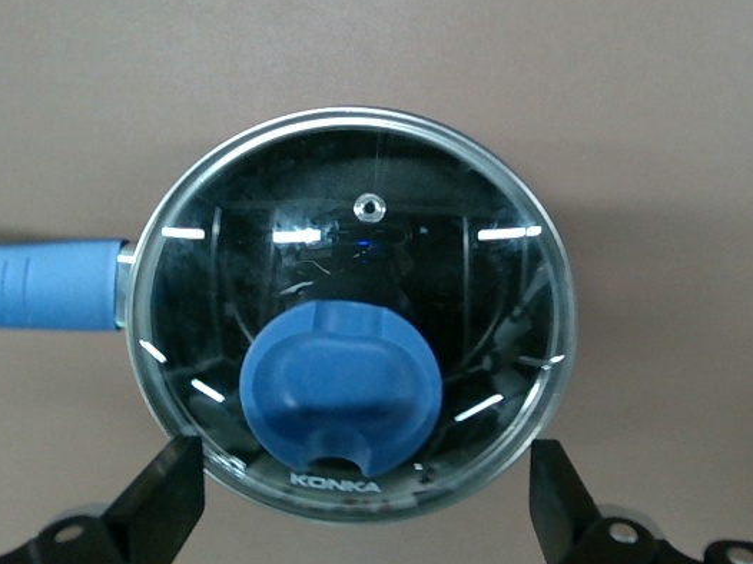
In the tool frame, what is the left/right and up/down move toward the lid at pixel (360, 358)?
0.3 cm left; 2.4 cm up
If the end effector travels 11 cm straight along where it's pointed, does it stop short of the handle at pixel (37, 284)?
no
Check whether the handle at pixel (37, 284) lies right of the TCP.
no
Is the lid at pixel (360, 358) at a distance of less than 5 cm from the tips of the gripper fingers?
yes
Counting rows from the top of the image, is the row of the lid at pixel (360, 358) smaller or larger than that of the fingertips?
smaller
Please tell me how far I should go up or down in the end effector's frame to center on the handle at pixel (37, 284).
4.0 cm up
